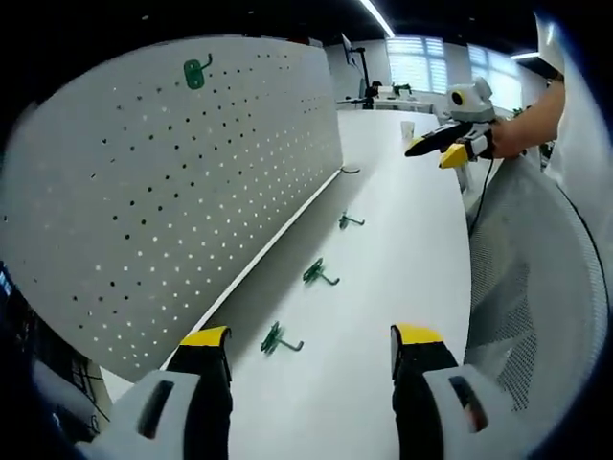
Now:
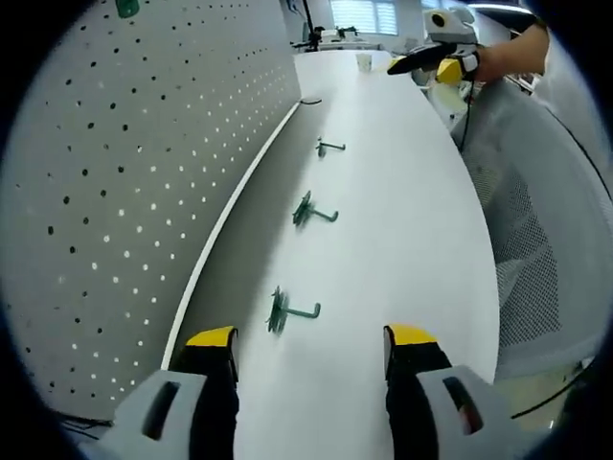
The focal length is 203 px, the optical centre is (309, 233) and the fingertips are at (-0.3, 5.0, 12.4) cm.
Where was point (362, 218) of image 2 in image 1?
[362, 287]
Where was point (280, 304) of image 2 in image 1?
[276, 335]
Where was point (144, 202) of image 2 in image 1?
[188, 223]
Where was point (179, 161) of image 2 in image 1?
[220, 201]
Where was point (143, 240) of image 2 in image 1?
[181, 249]
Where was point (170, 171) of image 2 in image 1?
[212, 206]
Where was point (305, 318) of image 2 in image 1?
[290, 349]
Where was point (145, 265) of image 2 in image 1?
[176, 268]
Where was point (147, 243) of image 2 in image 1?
[183, 253]
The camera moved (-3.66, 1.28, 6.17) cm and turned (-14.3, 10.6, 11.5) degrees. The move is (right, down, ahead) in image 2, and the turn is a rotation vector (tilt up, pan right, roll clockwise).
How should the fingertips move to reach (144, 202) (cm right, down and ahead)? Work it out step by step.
Match in image 1: (188, 223)
Lens distortion: too large to triangulate
Estimated depth ≈ 13.7 cm
Right of the camera ≈ -15.0 cm
Down from the camera ≈ -2.8 cm
From the fingertips = (right, down, depth) - fingertips = (-15.0, -2.8, 13.7) - (-0.3, 5.0, 12.4) = (-14.7, -7.8, 1.3) cm
Between the fingers? no
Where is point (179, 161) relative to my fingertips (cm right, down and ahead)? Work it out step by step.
Match in image 1: (220, 201)
Lens distortion: too large to triangulate
Estimated depth ≈ 17.0 cm
Right of the camera ≈ -13.5 cm
Down from the camera ≈ -7.5 cm
From the fingertips = (right, down, depth) - fingertips = (-13.5, -7.5, 17.0) - (-0.3, 5.0, 12.4) = (-13.2, -12.5, 4.6) cm
Between the fingers? no
